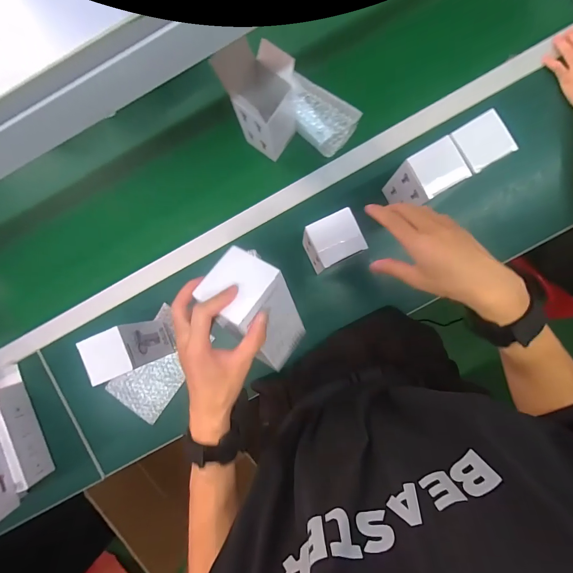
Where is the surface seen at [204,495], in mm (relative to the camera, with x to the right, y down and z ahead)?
(-85, 217, 346)

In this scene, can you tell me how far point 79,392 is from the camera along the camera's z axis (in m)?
0.740

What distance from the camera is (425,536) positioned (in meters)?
0.216

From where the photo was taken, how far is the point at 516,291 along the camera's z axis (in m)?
0.321

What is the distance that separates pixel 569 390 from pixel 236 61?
1.883ft

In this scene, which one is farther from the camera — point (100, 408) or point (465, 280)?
point (100, 408)

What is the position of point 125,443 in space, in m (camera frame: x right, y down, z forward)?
(-0.411, 0.400, 0.849)

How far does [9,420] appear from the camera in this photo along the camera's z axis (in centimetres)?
63.0

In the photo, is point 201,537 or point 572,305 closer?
point 201,537

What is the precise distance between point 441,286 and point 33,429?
805mm

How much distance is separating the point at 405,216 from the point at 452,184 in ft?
0.570

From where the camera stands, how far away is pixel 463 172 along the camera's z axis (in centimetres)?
48.4

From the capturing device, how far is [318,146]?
647 millimetres

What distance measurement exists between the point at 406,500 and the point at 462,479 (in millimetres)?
45

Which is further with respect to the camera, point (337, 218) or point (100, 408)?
point (100, 408)

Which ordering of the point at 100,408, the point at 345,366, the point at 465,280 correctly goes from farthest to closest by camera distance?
the point at 100,408 → the point at 345,366 → the point at 465,280

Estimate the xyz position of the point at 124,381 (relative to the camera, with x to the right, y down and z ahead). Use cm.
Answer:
(-32.7, 19.2, 67.3)

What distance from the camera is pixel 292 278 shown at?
2.297 feet

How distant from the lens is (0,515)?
595mm

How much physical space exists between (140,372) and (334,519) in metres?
0.544

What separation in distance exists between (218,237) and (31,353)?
461 millimetres

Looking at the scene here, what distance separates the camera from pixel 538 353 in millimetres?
328

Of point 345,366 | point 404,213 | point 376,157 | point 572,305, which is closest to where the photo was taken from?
point 404,213
